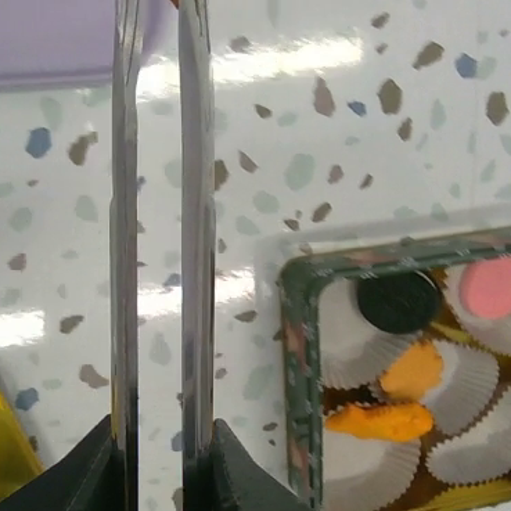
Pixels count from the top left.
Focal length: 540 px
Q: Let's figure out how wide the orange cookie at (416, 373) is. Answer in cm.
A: ~4.1 cm
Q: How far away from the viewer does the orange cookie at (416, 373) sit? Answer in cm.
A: ~34.5 cm
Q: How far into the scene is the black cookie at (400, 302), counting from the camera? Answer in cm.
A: ~31.4 cm
